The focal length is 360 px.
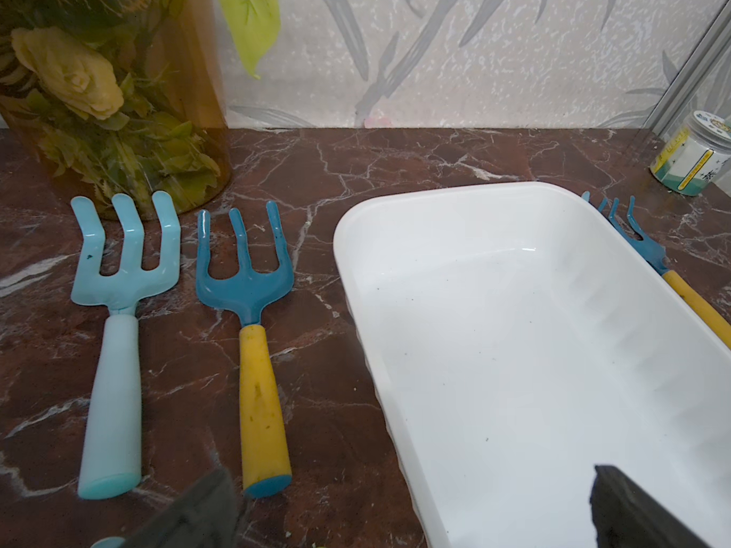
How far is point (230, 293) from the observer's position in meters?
0.289

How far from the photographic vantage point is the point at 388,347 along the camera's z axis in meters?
0.278

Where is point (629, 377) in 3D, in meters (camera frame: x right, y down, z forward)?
(0.225, 0.082, 0.276)

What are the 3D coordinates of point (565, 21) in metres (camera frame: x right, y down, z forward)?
(0.287, -0.338, 0.486)

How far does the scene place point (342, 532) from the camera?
205mm

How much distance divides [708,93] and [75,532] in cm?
95.5

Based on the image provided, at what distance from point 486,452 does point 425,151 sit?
35.0 centimetres

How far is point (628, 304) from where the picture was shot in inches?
11.00

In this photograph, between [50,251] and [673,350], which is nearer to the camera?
[673,350]

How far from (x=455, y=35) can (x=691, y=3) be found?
1.368ft

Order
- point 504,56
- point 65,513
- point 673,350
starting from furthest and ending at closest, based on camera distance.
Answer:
point 504,56 > point 673,350 > point 65,513

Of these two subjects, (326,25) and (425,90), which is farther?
(425,90)

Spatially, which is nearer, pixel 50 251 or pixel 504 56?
pixel 50 251

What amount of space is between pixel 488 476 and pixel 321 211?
0.264 m

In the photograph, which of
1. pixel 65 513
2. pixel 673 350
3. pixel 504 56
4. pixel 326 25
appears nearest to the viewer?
pixel 65 513

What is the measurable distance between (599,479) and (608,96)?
2.373 ft

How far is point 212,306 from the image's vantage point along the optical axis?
0.928 ft

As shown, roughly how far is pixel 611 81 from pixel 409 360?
621 millimetres

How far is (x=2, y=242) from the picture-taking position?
306 mm

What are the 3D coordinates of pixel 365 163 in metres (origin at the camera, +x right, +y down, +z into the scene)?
(0.003, -0.121, 0.429)

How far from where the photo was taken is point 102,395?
222 mm

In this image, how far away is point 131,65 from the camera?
0.275 m

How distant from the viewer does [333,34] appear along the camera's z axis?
1.415 feet
